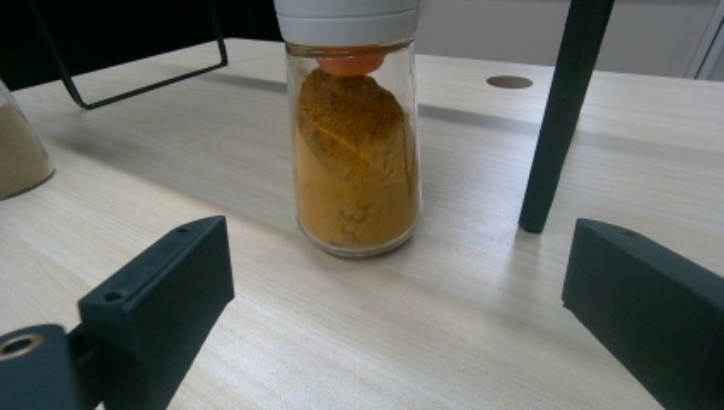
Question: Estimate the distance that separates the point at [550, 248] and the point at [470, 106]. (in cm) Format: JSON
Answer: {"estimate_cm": 18}

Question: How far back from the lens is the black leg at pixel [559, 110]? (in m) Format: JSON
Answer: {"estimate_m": 0.16}

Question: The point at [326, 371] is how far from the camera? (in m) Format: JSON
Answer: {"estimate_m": 0.14}

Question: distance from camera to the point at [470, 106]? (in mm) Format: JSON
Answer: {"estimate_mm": 328}

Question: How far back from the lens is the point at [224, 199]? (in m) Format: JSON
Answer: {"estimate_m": 0.23}

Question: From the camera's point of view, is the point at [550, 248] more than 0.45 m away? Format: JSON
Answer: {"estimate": false}

